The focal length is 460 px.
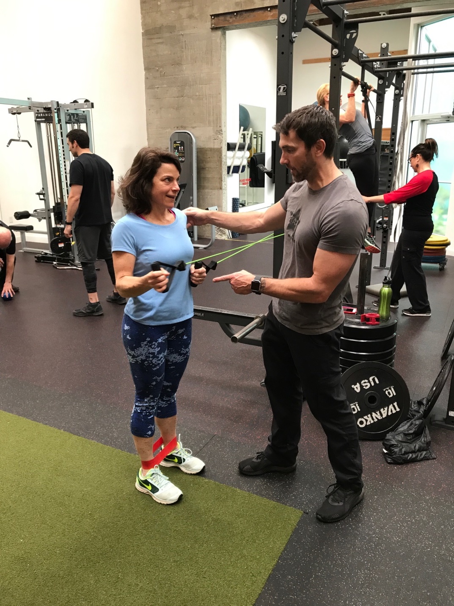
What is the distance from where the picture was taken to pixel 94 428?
8.32ft

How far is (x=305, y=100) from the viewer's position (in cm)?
1050

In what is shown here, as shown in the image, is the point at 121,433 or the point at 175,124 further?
the point at 175,124

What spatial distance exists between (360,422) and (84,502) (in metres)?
1.42

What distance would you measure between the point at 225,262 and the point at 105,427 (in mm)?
4261

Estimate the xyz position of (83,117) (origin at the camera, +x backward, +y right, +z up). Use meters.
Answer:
(-5.90, -1.85, 2.39)

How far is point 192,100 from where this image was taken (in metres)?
7.61

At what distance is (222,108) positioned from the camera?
7.47 meters

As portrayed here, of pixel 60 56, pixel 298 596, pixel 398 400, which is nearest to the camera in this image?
pixel 298 596

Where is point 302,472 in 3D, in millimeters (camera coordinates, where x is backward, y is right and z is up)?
(-2180, 359, -807)

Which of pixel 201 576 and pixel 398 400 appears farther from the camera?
pixel 398 400

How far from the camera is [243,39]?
27.8 ft

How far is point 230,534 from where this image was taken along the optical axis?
181cm

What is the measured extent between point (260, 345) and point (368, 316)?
0.74 metres

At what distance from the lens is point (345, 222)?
149 centimetres

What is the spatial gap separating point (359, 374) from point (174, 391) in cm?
101

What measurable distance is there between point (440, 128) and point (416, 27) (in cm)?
163

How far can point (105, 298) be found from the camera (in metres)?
4.91

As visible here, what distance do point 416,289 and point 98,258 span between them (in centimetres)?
309

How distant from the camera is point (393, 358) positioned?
112 inches

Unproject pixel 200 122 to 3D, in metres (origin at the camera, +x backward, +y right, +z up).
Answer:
(-7.64, -0.44, 3.01)

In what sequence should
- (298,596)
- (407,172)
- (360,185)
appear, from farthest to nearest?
(407,172), (360,185), (298,596)

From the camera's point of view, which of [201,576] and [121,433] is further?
[121,433]
